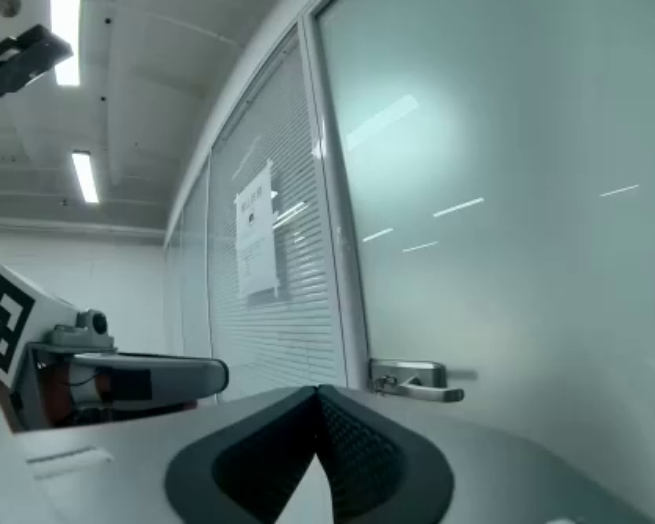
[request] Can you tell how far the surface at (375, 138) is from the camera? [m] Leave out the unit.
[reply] 0.524
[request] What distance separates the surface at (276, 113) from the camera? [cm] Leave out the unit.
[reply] 81.0
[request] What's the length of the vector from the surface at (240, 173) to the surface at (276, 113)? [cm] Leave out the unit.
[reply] 33.7
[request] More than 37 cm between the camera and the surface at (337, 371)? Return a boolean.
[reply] true
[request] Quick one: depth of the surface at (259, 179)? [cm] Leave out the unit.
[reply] 86.6
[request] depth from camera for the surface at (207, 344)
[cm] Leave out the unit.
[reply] 135.3
